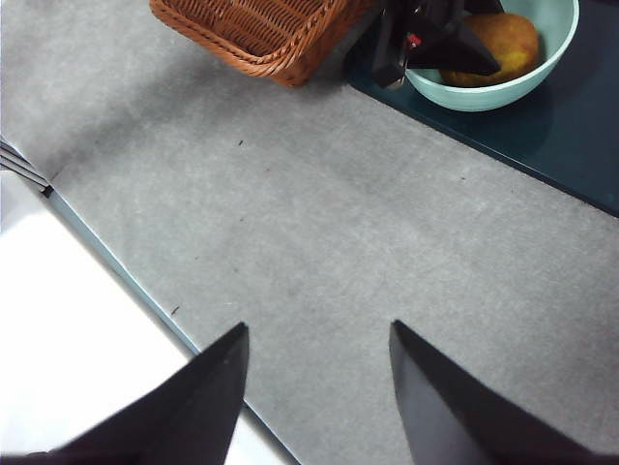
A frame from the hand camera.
(1) Which side of centre would the bowl at x=490, y=98 appear on in a copy of this photo wrongly mirrored left-to-right once, left or right? Answer in JSON.
Solution: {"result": "left"}
(2) Annotating this image, I draw a line starting at the yellowish fruit at x=503, y=45 and ending at the gripper. Does it head right or left? Answer in JSON.
Solution: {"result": "left"}
